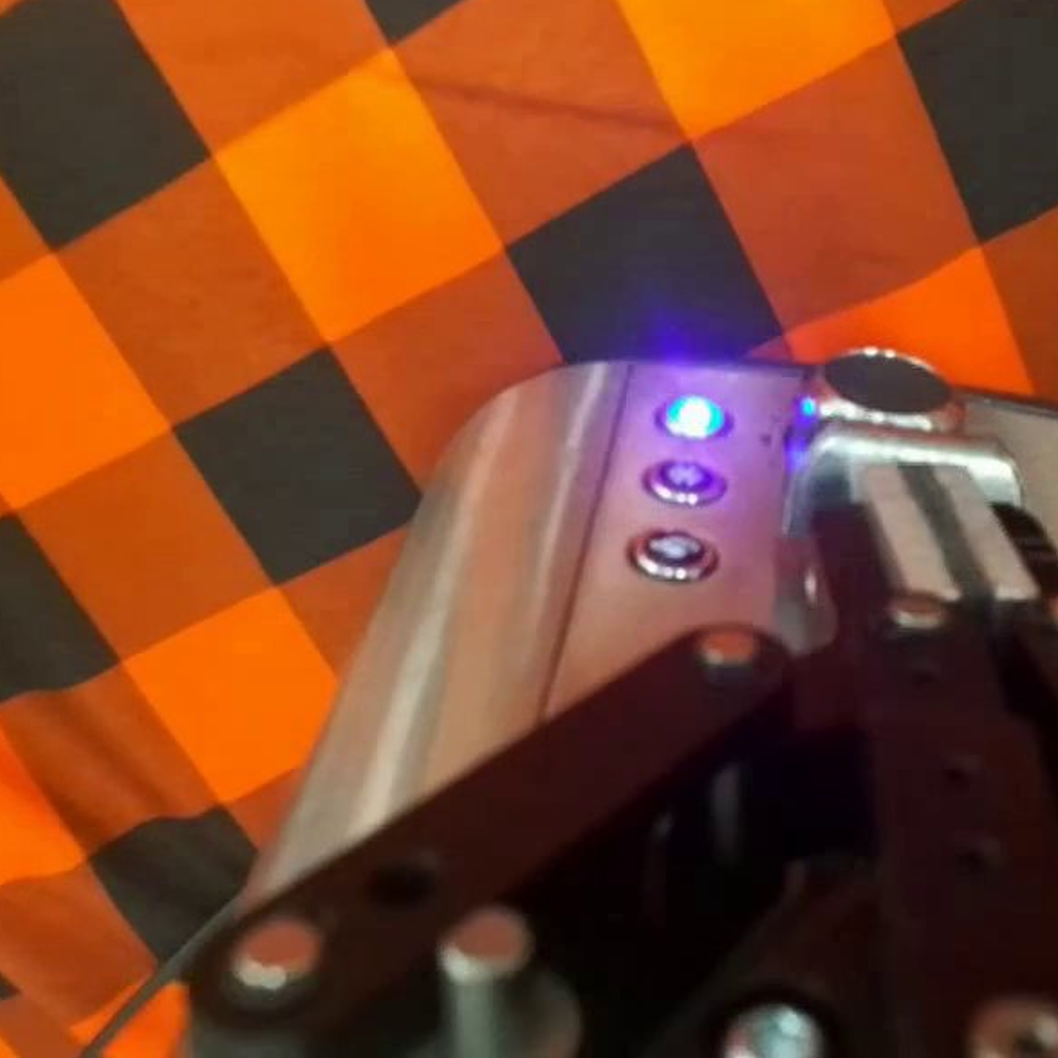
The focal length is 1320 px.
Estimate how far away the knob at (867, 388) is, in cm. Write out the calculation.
Real size ≈ 2.2 cm
Opposite edges: (804, 388), (954, 390)
Size in the image = sqrt((954 - 804)^2 + (390 - 388)^2) = 150 px
Depth = focal length * real size / size in the image = 1320 * 2.2 / 150 = 19.4 cm
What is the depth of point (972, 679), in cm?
11.7
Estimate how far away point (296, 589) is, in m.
0.28
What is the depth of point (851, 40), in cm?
22.9
